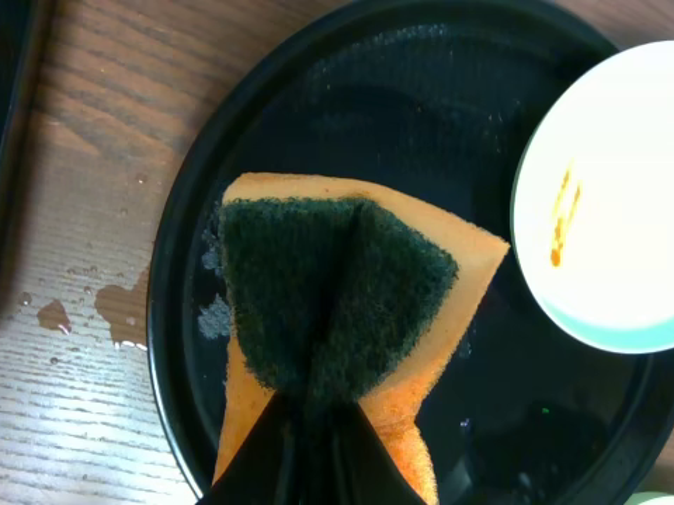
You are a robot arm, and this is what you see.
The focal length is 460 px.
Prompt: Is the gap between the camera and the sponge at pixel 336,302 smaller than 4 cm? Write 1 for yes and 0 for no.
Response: 0

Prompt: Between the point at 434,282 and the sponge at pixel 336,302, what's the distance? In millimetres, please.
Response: Straight line: 20 mm.

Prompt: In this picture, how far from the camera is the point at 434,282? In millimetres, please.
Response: The camera is 83 mm from the point at 434,282.

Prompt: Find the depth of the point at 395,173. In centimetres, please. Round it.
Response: Approximately 26 cm.

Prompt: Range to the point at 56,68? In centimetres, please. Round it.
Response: Roughly 21 cm.

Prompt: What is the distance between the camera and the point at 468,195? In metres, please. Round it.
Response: It's roughly 0.28 m from the lens.

